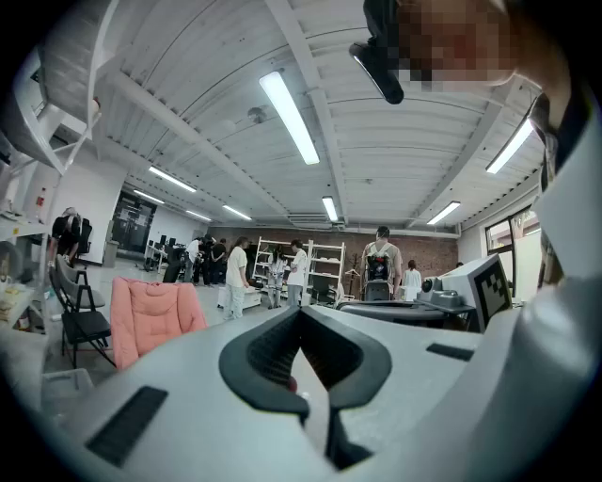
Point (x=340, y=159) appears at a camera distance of 210.4 cm.
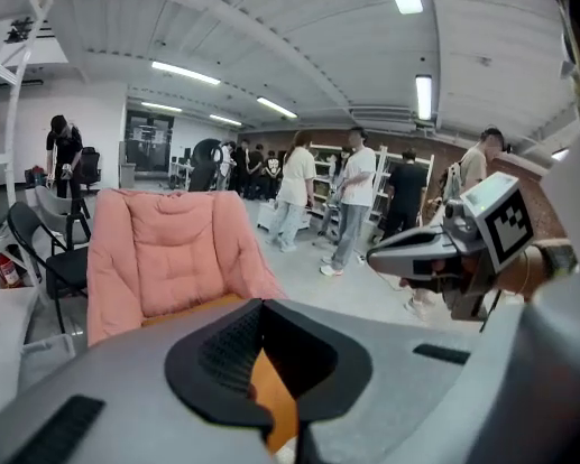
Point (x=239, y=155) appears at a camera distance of 388.9 cm.
